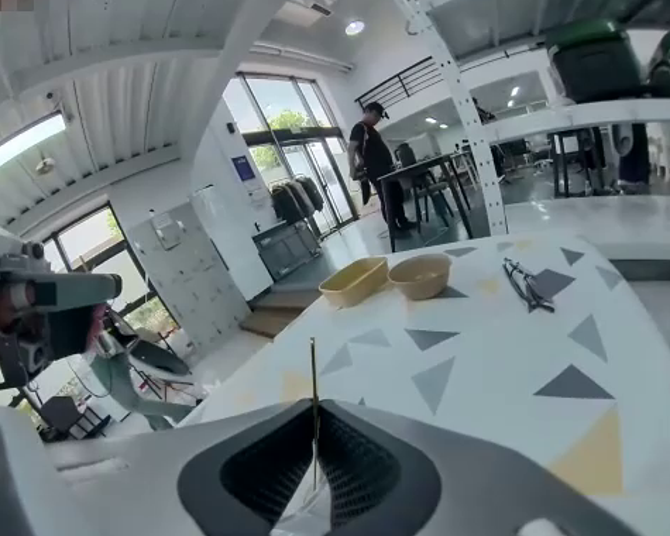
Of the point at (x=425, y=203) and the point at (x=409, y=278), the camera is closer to the point at (x=409, y=278).
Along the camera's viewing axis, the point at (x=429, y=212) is 9 ft out.
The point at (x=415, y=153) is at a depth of 6 ft.
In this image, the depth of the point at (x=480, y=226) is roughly 6 ft.
